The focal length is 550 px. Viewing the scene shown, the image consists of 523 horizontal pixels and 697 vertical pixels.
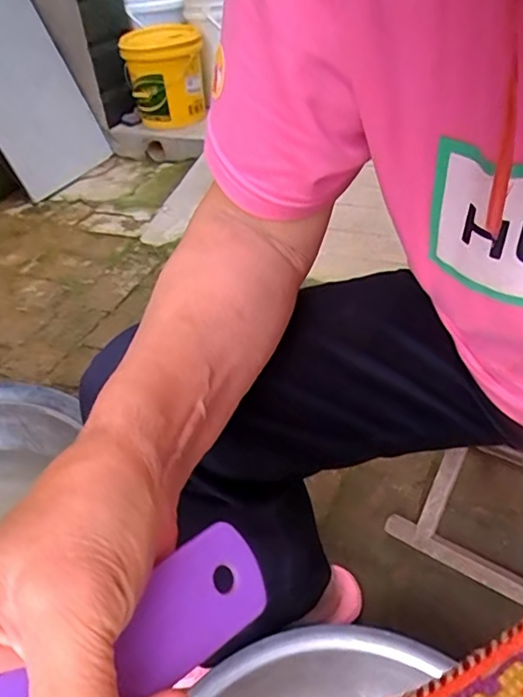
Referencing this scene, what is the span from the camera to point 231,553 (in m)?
0.21

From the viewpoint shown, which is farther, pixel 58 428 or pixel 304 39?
pixel 58 428

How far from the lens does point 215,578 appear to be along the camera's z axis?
200 millimetres

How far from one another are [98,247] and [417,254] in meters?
1.15

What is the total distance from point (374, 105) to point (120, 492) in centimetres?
21.7

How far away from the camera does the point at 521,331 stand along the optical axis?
320 millimetres

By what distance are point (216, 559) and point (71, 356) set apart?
91.0 centimetres

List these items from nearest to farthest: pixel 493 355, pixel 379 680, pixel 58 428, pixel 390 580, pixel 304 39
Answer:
1. pixel 304 39
2. pixel 493 355
3. pixel 379 680
4. pixel 390 580
5. pixel 58 428

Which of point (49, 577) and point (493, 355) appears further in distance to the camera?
point (493, 355)

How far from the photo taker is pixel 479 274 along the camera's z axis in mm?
306

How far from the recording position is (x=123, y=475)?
17.8 cm

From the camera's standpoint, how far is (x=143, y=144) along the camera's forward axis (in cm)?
175.1

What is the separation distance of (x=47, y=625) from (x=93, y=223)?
1.43 m

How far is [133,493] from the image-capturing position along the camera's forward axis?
6.93 inches

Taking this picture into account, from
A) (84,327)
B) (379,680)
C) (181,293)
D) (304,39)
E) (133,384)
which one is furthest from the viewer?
(84,327)

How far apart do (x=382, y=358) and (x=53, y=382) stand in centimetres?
75.4

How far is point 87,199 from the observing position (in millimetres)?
1550

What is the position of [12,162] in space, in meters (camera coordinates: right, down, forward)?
(-0.718, -0.537, 1.575)

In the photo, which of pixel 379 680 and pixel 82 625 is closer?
pixel 82 625

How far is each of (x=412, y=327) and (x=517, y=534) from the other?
434 mm

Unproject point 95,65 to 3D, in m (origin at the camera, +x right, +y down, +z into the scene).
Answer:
(-0.485, -0.824, 1.589)

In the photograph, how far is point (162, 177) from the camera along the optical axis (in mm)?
1604

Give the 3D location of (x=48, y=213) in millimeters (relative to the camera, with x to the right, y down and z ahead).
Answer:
(-584, -369, 1495)
